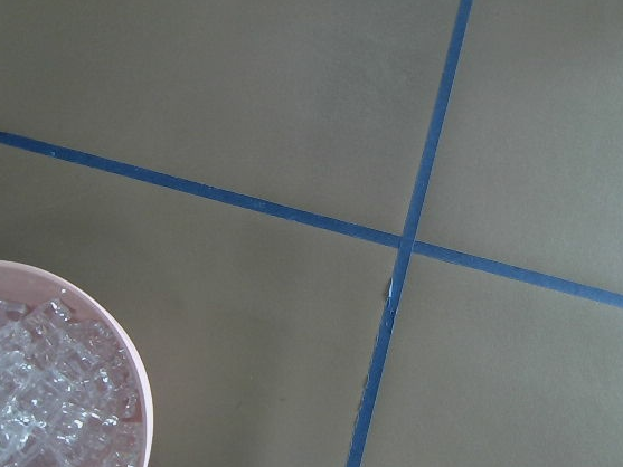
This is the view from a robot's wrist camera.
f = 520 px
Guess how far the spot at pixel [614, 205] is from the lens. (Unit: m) 0.422 metres
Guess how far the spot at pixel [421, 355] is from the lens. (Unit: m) 0.396 metres
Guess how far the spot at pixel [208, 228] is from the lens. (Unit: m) 0.408 metres
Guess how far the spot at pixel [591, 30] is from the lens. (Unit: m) 0.449 metres
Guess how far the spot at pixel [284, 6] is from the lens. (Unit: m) 0.444 metres
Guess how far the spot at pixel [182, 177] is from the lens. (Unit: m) 0.415 metres
